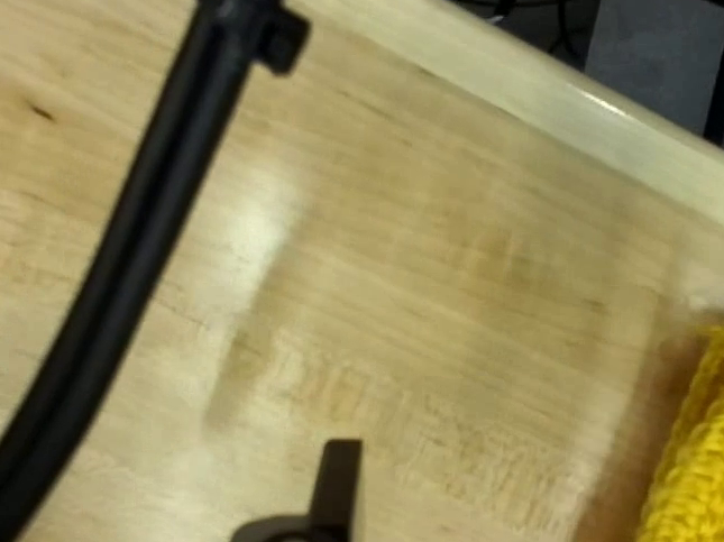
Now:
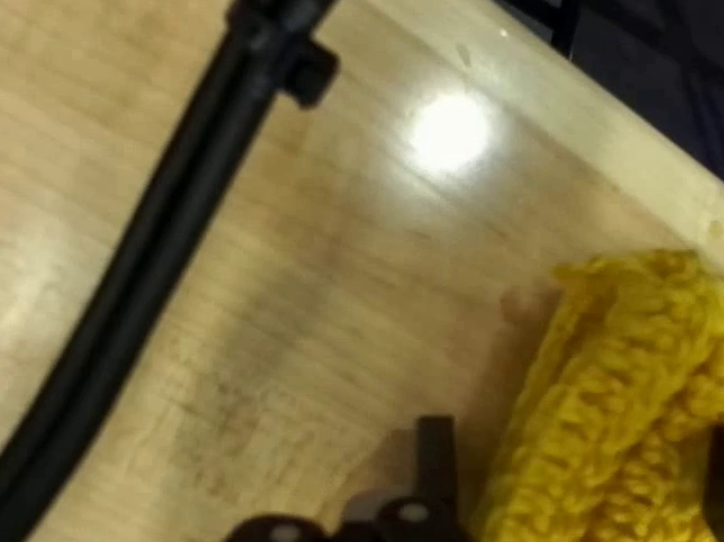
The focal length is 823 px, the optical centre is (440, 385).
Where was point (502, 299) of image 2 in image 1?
[661, 344]
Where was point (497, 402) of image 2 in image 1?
[659, 422]
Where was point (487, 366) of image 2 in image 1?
[650, 396]
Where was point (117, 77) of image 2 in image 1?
[378, 223]
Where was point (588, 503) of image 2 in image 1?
out of view
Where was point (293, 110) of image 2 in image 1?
[497, 225]
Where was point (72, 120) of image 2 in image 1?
[353, 257]
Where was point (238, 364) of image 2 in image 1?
[469, 409]
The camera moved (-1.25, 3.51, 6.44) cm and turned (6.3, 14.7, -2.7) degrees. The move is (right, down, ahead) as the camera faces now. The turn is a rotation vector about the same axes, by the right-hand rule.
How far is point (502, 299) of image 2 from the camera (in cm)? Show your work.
Same point in image 1: (661, 344)
Lens distortion: small
Corrected for the turn = (661, 344) rotated by (-6.3, -14.7, 2.7) degrees = (444, 440)
Disparity in y = 440 - 299 = 141 px
Pixels from centre = 440 - 385 = 55 px
Depth = (focal length * move down - pixels from centre * move ahead) / disparity = (823 * 3.51 - 55 * 6.44) / 141 = (2888.73 - 354.2) / 141 = 2534.53 / 141 = 18.0 cm
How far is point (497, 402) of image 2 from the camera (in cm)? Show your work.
Same point in image 1: (659, 422)
Lens distortion: small
Corrected for the turn = (659, 422) rotated by (-6.3, -14.7, 2.7) degrees = (440, 516)
Disparity in y = 516 - 402 = 114 px
Pixels from centre = 516 - 385 = 131 px
Depth = (focal length * move down - pixels from centre * move ahead) / disparity = (823 * 3.51 - 131 * 6.44) / 114 = (2888.73 - 843.64) / 114 = 2045.09 / 114 = 17.9 cm
